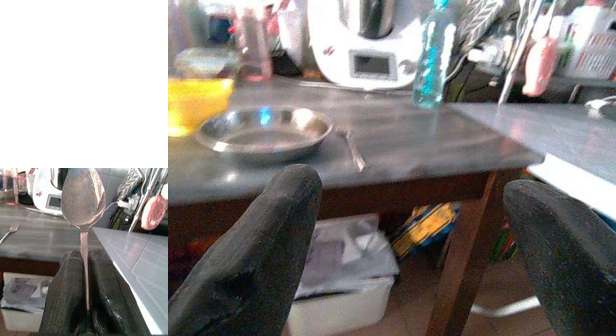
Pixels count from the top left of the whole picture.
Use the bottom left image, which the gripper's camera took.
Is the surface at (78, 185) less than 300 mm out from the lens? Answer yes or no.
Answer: yes
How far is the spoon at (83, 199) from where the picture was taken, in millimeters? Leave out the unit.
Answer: 119
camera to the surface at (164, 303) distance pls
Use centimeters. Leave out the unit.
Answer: 27.8
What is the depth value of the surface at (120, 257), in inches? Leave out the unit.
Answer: 17.0
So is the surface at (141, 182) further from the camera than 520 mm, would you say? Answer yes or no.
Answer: yes
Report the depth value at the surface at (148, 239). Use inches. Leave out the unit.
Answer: 25.6
